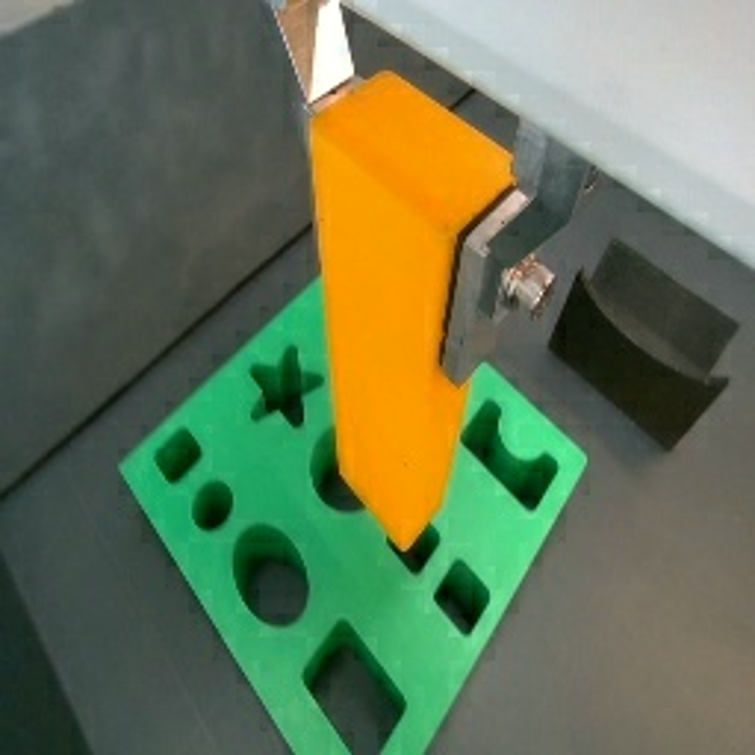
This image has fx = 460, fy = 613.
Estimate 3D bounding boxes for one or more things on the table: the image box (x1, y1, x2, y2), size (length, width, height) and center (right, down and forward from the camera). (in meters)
black curved block: [549, 242, 737, 448], [0.117, 0.110, 0.062], [0.234, -0.033, 0.403] m

